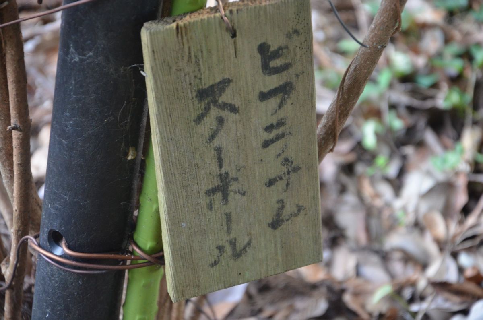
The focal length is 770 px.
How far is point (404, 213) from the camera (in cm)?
78.4
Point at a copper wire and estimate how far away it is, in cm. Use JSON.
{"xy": [108, 254], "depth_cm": 43.7}
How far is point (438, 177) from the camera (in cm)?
80.2
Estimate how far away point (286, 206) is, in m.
0.447
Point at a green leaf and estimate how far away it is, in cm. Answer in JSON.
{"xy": [448, 159], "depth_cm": 82.8}
